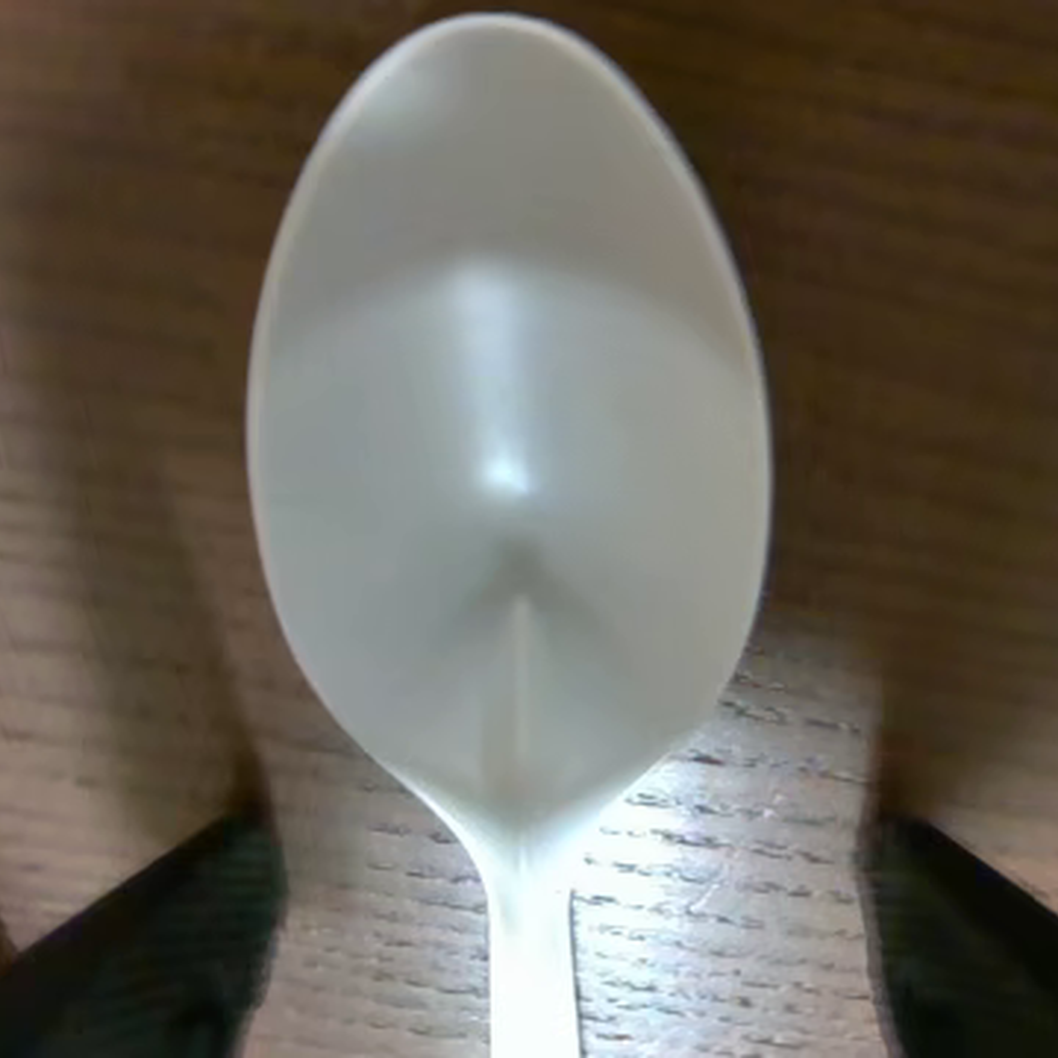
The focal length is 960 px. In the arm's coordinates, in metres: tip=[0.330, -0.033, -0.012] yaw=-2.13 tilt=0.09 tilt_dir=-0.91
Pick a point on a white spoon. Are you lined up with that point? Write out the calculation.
White spoon: pixel (509, 407)
Going straight down, the gripper lands at: (549, 868)
Gap right in the image ≈ -0.004 m
Gap up in the image ≈ 0.049 m
Image right, in the arm's axes = (cos(yaw), sin(yaw)) = (cos(-2.13), sin(-2.13)) = (-0.531, -0.848)
Image up, in the arm's axes = (-sin(yaw), cos(yaw)) = (0.848, -0.531)
Move = gap right × image right + gap up × image up = -0.004 × (-0.531, -0.848) + 0.049 × (0.848, -0.531) = (0.044, -0.023) m
Goal = tip + move = (0.330, -0.033) + (0.044, -0.023) = (0.374, -0.056) m
Length of the move = √(0.044² + (-0.023)²) = 0.050 m
Lined up (within 0.02 m)? 0.050 ≥ 0.02, so no
